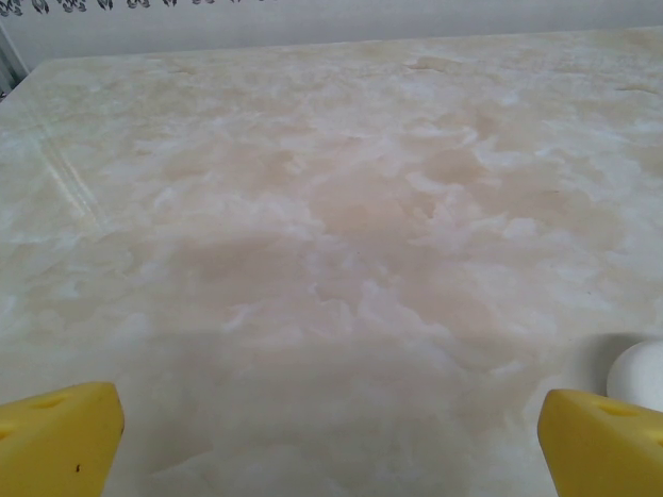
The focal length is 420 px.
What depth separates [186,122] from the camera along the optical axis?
1.024 ft

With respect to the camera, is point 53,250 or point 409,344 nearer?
point 409,344

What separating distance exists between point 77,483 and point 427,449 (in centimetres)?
11.4

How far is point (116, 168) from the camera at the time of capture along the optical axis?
27.6 cm

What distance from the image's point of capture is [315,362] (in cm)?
17.6

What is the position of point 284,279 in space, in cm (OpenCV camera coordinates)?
(-2.3, 1.5, 20.7)

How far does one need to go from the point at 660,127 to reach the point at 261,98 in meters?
0.283

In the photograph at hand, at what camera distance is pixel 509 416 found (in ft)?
0.517

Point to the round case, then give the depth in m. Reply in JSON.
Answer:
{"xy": [645, 373], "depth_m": 0.147}

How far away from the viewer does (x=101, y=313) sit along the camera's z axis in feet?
0.648

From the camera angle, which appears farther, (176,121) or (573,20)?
(573,20)

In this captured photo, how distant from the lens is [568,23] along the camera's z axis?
0.403m

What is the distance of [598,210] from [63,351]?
0.280 m

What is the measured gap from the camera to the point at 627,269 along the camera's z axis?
202mm

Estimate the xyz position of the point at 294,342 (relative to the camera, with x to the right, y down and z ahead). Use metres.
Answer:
(-0.016, 0.041, 0.183)

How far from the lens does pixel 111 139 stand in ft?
0.990

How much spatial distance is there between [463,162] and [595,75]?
0.168 meters

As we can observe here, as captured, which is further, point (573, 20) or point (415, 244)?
point (573, 20)
